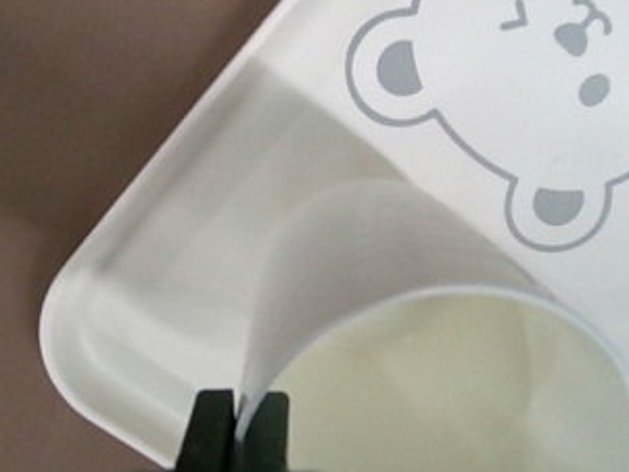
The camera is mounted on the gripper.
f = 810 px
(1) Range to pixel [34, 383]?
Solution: ~24.2 cm
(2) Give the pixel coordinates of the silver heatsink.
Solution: silver heatsink not found
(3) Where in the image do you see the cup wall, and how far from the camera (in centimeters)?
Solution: [454, 381], 21.6 cm
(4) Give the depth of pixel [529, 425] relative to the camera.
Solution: ~19.2 cm
